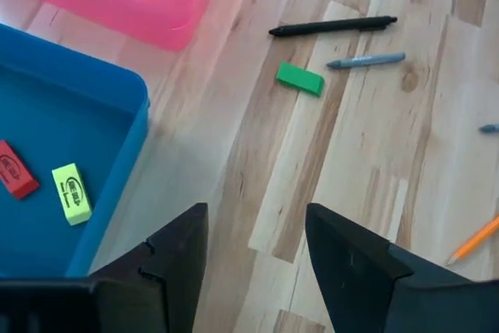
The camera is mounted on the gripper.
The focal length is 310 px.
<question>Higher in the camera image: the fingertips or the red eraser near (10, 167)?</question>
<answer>the red eraser near (10, 167)</answer>
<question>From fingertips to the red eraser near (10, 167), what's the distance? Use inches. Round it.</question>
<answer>10 in</answer>
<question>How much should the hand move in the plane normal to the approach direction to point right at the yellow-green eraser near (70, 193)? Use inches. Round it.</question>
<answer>6 in to the left / 2 in down</answer>
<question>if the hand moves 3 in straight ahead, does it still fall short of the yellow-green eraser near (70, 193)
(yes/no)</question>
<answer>yes</answer>
